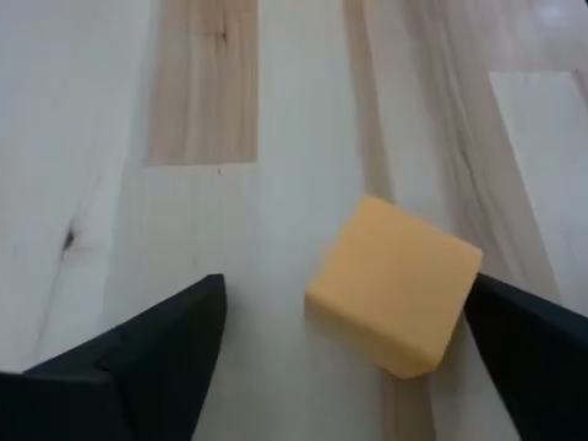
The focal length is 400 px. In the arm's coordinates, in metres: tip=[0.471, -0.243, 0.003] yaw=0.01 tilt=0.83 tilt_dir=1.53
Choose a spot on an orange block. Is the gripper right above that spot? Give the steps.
Orange block: pixel (391, 287)
Where the gripper would land: (345, 293)
Offset right in the picture ≈ 0.007 m
Offset up in the picture ≈ -0.006 m
Picture right, in the arm's axes = (cos(yaw), sin(yaw)) = (cos(0.01), sin(0.01)) = (1.000, 0.010)
Picture up, in the arm's axes = (-sin(yaw), cos(yaw)) = (-0.010, 1.000)
Move = offset right × picture right + offset up × picture up = 0.007 × (1.000, 0.010) + (-0.006) × (-0.010, 1.000) = (0.007, -0.006) m
Target = tip + move = (0.471, -0.243) + (0.007, -0.006) = (0.478, -0.249) m
Length of the move = √(0.007² + (-0.006)²) = 0.009 m
Lined up (within 0.02 m)? 0.009 < 0.02, so yes
